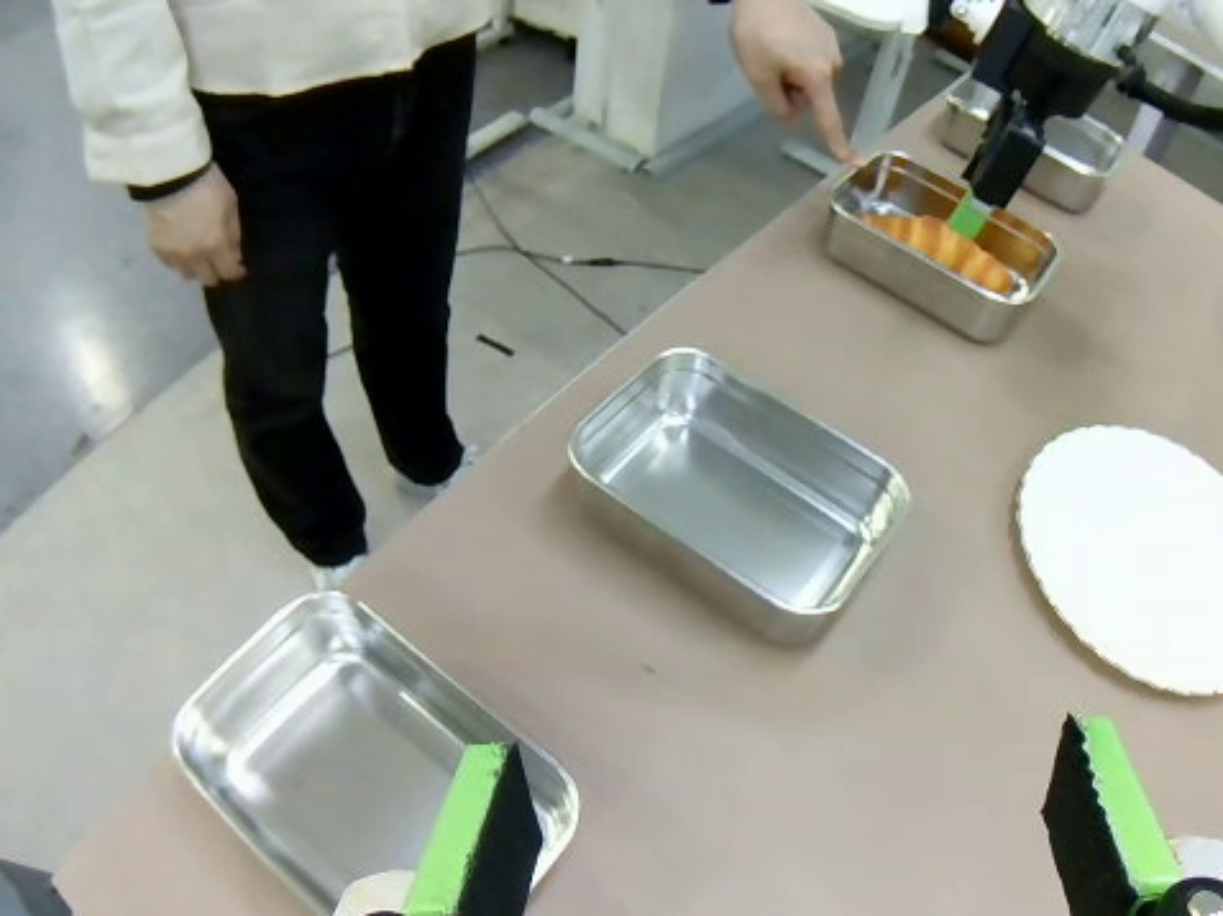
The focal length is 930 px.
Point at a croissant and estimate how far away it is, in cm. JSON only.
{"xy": [922, 234], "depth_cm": 72.2}
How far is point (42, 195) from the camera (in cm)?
191.7
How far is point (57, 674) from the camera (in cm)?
128.2
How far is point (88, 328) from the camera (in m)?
1.694
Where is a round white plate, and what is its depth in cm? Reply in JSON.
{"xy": [1150, 553], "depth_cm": 61.4}
